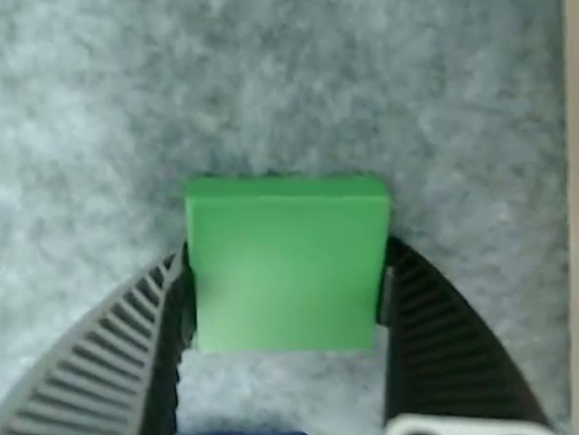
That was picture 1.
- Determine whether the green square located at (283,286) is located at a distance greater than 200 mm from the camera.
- No.
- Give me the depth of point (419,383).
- 89 mm.
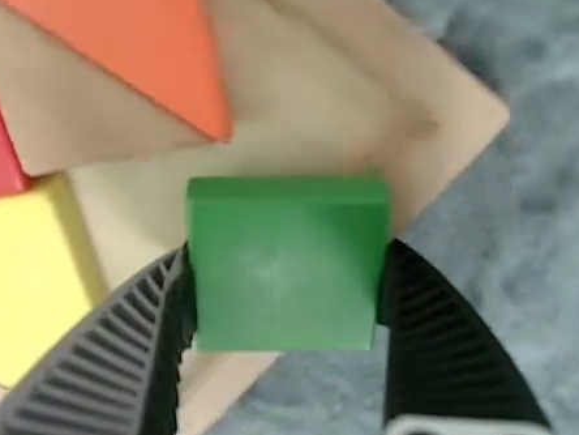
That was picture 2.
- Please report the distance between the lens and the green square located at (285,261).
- 113 mm.
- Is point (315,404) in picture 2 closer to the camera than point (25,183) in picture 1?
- No.
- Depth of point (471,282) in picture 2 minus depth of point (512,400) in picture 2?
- 55 mm.
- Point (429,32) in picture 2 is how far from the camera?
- 108 mm.
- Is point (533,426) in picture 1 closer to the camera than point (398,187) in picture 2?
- Yes.
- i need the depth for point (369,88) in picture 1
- 99 mm.
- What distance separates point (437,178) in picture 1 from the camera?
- 111 mm.
